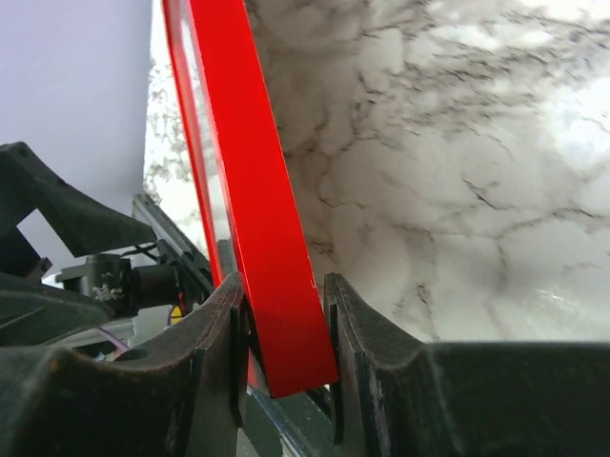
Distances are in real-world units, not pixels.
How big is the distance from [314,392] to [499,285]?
20.4 cm

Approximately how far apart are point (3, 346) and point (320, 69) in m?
0.286

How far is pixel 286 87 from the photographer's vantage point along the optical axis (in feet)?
1.094

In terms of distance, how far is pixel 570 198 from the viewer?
6.61 inches

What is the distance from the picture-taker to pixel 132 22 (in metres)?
0.650

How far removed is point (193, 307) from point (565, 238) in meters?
0.462

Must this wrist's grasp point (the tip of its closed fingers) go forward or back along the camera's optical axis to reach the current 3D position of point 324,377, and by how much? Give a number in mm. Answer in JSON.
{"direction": "back", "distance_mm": 43}

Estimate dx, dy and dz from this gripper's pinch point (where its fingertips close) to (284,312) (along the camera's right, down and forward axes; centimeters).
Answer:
(-0.1, 0.5, -3.8)

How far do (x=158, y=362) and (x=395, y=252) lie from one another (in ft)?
0.665

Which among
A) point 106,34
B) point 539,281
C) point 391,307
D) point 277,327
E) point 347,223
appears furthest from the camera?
point 106,34

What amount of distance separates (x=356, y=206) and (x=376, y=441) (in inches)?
9.04

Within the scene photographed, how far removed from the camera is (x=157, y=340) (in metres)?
0.081

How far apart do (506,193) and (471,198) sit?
0.019 metres

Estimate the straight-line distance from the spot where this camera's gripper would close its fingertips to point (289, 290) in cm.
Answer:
3.6

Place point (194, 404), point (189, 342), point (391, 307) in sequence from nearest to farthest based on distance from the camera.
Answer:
point (194, 404)
point (189, 342)
point (391, 307)

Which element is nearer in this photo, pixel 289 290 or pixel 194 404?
pixel 194 404

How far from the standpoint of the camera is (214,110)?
12.8cm

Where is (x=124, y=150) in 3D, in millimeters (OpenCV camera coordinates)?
(-355, -155, 721)

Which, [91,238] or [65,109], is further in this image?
[65,109]

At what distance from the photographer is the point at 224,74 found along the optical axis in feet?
0.432

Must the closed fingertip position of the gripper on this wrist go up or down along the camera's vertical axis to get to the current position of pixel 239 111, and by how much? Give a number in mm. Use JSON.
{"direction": "up", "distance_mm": 60}

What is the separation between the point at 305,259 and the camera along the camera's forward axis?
0.116 metres

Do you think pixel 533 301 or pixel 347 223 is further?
pixel 347 223

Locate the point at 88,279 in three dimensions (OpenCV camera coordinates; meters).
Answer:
(-0.277, 0.062, 0.469)

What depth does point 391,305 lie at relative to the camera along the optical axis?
0.254 metres

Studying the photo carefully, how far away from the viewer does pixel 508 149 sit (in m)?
0.188

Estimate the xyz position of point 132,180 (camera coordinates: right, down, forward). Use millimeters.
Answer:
(-353, -101, 751)
